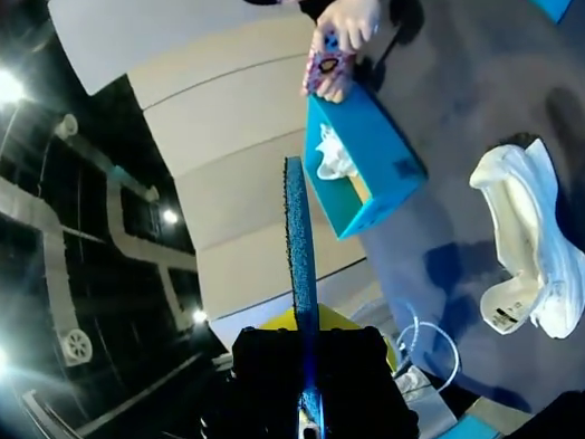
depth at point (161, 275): 197.2 inches
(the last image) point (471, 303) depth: 15.2 inches
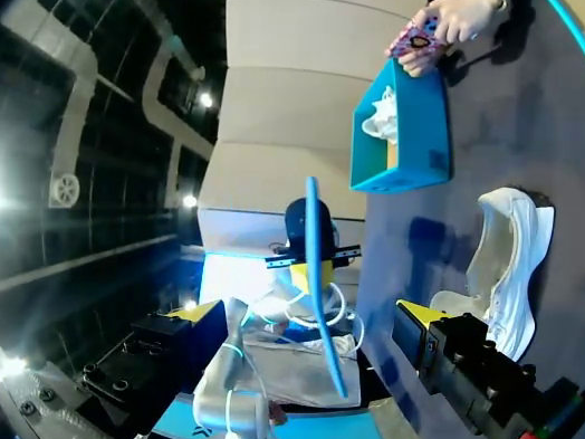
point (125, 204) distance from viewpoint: 150.9 inches
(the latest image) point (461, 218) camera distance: 15.3 inches
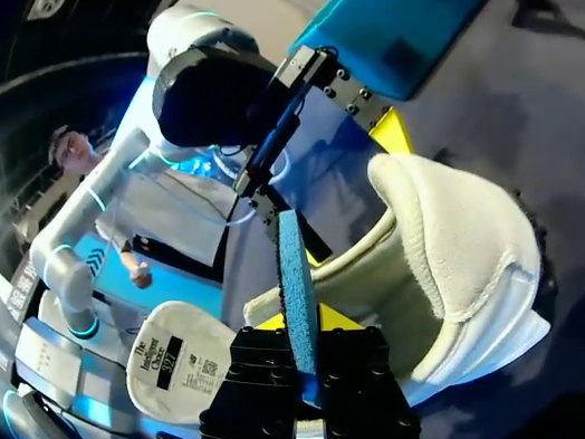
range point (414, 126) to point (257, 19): 71.0 inches
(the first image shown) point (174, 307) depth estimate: 203.0 inches
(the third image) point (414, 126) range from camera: 8.5 inches
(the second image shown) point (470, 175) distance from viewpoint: 14.2 inches
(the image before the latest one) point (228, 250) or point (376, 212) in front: Point (376, 212)
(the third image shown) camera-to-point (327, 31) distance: 7.3 inches
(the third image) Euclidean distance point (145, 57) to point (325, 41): 238.7 inches
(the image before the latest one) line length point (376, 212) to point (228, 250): 64.0 inches
